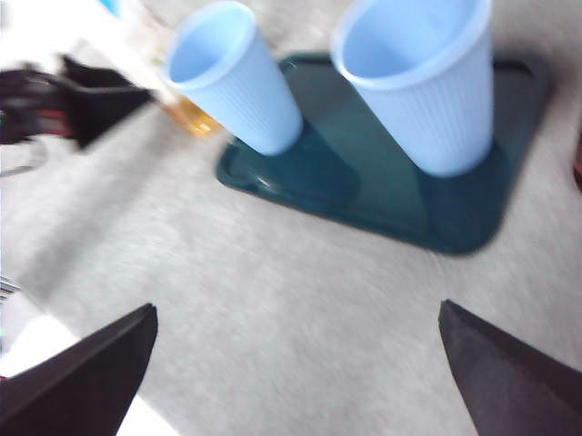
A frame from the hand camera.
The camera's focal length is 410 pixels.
Distance from the claw tips to the blue cup at pixel x=223, y=88 is estimated at 0.231 meters.
From the end effector fingertips to the tray at pixel x=346, y=173 it is 0.227 meters.
